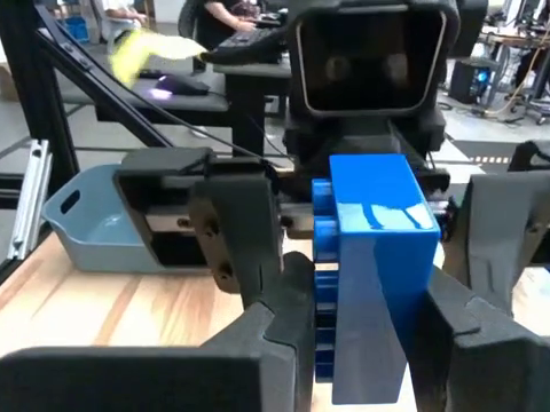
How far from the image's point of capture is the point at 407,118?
14.2 centimetres

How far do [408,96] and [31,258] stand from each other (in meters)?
0.491

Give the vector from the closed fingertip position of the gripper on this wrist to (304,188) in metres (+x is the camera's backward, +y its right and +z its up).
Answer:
(-0.041, -0.009, 0.026)

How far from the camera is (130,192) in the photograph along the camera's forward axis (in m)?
0.144

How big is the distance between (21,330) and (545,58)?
4.826 meters

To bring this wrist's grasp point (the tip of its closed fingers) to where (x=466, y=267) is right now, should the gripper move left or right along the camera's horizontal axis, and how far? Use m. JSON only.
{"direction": "right", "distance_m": 0.040}

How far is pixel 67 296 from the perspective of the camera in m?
0.415

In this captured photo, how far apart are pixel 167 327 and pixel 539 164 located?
1.161 ft

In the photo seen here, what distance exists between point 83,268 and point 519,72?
4806 millimetres

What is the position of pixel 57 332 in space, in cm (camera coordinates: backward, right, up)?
(-37.4, -20.7, -12.2)

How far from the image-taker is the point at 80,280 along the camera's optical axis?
0.439 m

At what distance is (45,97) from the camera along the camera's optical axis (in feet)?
1.579

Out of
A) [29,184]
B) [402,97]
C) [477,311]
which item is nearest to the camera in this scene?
[477,311]

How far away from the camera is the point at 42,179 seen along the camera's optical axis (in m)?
0.510

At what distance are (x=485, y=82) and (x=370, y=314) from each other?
482.1 centimetres

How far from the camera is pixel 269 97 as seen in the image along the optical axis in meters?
0.873

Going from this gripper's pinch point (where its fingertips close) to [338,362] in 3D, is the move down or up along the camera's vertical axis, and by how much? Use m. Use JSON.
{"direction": "down", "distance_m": 0.020}

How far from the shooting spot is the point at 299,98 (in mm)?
143

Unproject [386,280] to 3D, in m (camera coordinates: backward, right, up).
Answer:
(-0.078, 0.024, -0.016)

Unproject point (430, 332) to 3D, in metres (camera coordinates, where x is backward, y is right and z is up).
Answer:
(-0.070, 0.031, -0.025)

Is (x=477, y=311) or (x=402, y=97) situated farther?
(x=402, y=97)

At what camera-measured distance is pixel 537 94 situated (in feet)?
12.696

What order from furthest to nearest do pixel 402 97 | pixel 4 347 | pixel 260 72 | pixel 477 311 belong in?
pixel 260 72 > pixel 4 347 > pixel 402 97 > pixel 477 311

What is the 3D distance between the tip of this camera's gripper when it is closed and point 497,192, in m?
0.057

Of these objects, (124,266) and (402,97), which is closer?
(402,97)

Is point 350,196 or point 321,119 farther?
point 321,119

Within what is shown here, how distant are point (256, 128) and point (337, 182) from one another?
79.1cm
